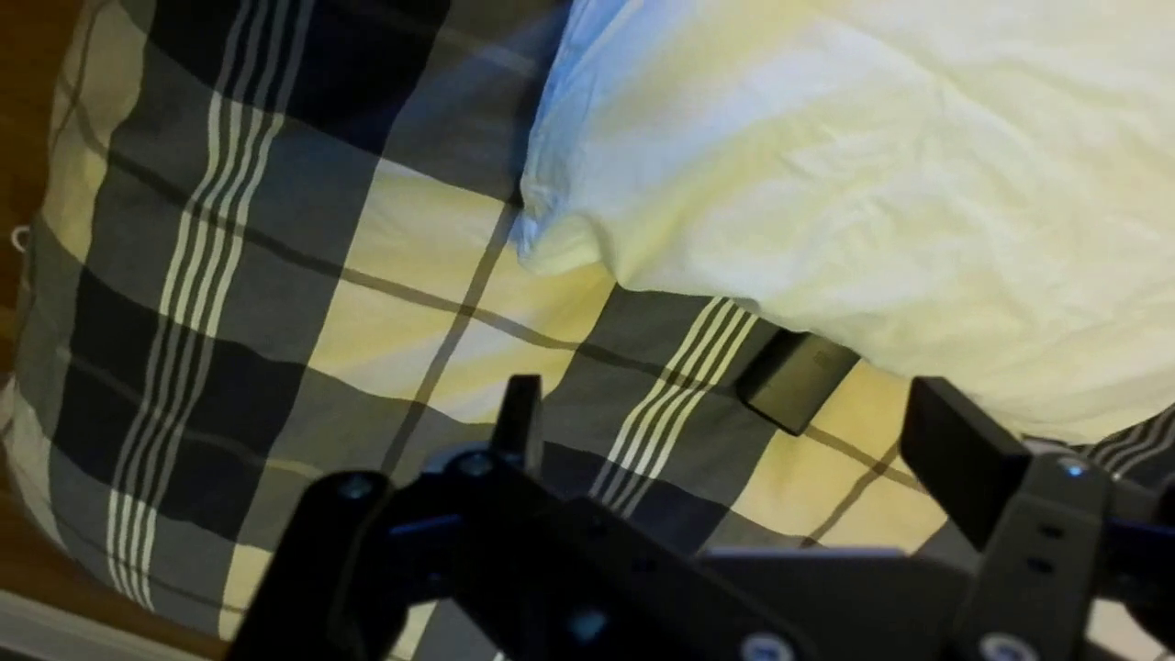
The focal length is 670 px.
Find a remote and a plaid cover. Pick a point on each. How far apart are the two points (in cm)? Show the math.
Remote: pixel (800, 382), depth ≈ 44.0 cm
Plaid cover: pixel (395, 293), depth ≈ 41.7 cm
Difference in the image plane ≈ 26.4 cm
Depth difference = 44.0 - 41.7 = 2.3 cm
Total distance = √(difference in the image plane² + depth difference²) = √(26.4² + 2.3²) = 26.5 cm
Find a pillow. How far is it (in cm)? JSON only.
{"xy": [881, 183], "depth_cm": 31.4}
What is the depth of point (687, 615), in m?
0.074
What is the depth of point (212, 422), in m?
0.457
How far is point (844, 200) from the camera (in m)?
0.319
